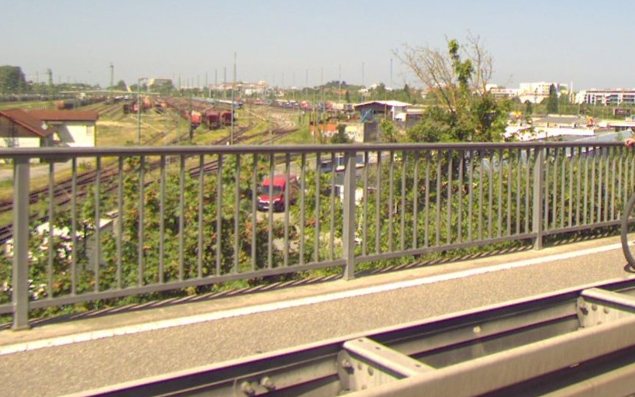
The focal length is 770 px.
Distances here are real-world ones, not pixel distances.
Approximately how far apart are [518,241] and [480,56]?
8429mm

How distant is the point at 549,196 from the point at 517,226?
651 millimetres

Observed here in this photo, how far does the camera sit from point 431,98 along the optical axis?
15.3m

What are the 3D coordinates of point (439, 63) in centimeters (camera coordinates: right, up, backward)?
(232, 244, -1424)

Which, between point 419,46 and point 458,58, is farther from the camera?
point 419,46

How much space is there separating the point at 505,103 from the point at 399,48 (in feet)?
7.96

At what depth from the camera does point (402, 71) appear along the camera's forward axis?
15816 mm

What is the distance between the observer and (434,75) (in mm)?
14269

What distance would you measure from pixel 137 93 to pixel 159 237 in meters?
61.7

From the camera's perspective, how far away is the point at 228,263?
40881mm

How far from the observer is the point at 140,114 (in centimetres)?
7457

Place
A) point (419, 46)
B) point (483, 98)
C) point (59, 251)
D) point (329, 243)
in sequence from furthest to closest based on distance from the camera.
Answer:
point (419, 46)
point (483, 98)
point (329, 243)
point (59, 251)

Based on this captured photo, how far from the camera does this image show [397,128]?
16000 mm

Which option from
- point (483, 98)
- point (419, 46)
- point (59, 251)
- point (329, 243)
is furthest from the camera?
point (419, 46)

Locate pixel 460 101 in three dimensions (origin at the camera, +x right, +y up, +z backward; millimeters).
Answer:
(2764, 1768, -14422)

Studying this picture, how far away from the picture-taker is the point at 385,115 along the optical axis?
50.6ft

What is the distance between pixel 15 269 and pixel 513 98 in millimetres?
22179

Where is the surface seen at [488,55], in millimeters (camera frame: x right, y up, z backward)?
(3282, 2620, -14264)

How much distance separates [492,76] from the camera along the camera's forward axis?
1434 cm

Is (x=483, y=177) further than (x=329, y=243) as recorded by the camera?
No

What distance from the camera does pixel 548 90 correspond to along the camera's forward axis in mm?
15947

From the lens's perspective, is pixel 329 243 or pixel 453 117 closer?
pixel 329 243

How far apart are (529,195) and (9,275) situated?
1066 inches
